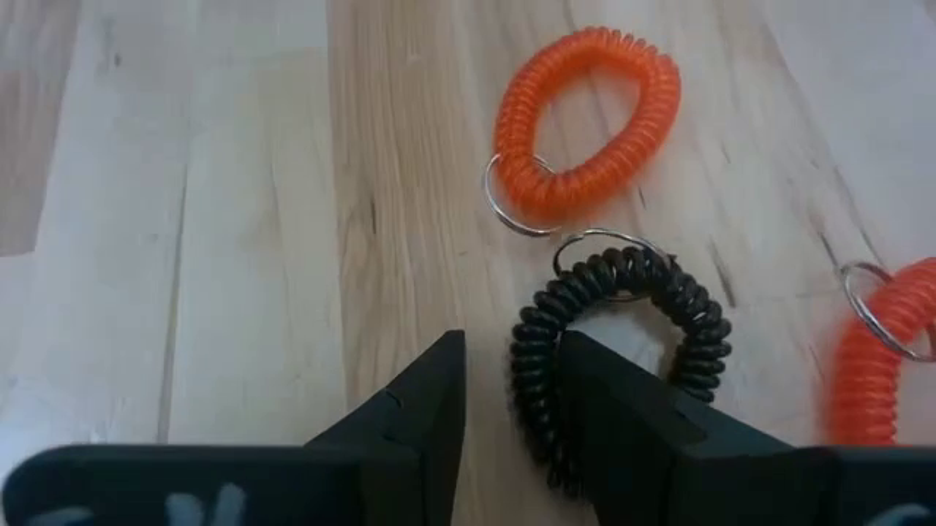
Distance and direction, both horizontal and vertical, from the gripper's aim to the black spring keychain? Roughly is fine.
21 millimetres to the right / 24 millimetres up.

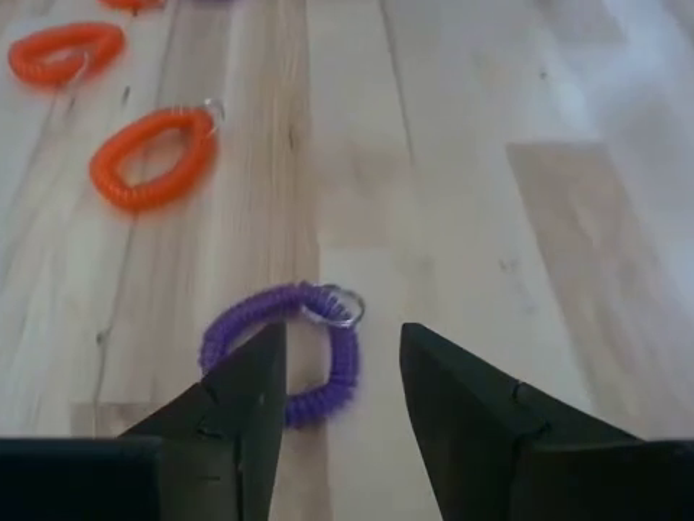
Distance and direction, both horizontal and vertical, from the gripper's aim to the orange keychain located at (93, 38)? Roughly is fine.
131 millimetres to the left / 86 millimetres up.

